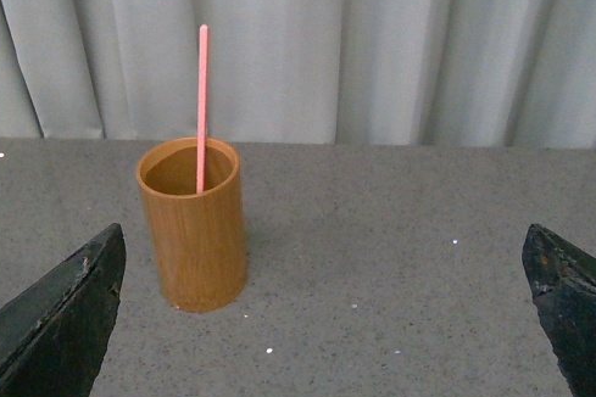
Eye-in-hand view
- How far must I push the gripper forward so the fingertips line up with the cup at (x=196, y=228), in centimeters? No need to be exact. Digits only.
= 20
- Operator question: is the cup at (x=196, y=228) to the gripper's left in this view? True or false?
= true
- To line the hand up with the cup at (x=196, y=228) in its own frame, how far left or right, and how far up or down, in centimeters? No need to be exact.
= left 7; down 18
